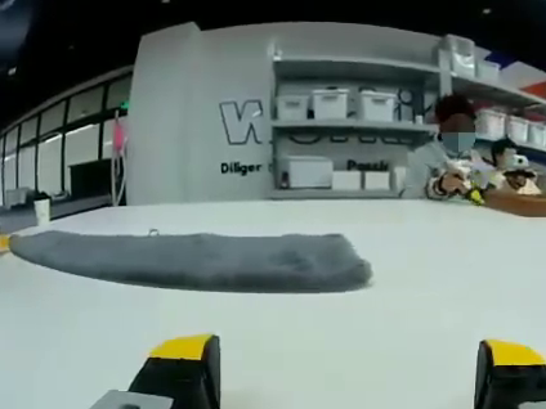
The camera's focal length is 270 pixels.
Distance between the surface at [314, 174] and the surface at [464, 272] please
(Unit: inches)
approximately 82.8 in

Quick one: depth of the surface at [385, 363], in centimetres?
approximately 13.4 cm

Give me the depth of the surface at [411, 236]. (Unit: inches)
approximately 16.6 in

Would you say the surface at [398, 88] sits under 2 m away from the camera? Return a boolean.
false

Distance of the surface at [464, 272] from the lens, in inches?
approximately 9.7 in

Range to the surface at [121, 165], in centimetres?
approximately 266.3 cm

